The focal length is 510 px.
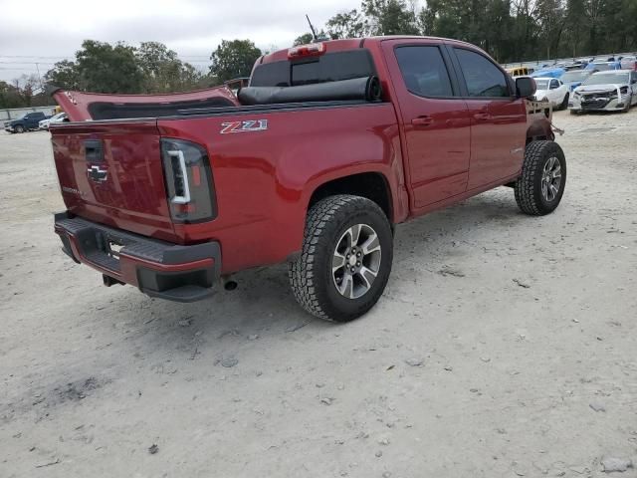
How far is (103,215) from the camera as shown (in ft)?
11.0

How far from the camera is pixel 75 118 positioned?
4117 mm

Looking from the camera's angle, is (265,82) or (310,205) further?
(265,82)

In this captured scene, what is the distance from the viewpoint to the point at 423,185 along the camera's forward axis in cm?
408

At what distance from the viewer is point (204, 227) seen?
2742mm

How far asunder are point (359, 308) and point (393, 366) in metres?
0.63

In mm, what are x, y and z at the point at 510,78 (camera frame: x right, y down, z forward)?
(1942, -1630, 5188)

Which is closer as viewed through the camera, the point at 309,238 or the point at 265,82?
the point at 309,238

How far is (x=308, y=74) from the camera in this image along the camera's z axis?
4.40 m

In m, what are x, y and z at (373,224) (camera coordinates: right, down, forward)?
(0.38, -0.10, 3.56)

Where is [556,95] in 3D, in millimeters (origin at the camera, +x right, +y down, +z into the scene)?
(9514, -5740, 20422)

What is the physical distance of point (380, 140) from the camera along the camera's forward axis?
3.60 m

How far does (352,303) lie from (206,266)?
1.16 m

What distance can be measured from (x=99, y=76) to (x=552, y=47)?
2197 inches

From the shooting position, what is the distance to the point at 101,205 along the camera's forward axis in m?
3.31

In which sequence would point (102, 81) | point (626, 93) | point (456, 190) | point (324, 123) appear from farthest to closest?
1. point (102, 81)
2. point (626, 93)
3. point (456, 190)
4. point (324, 123)

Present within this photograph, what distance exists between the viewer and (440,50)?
4406 millimetres

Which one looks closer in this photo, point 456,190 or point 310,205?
point 310,205

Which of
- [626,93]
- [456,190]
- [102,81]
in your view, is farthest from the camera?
[102,81]

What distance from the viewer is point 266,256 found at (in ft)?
9.95

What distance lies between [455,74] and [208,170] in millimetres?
2752

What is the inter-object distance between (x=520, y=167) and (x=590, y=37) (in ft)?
224

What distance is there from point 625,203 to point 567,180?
1.60 meters
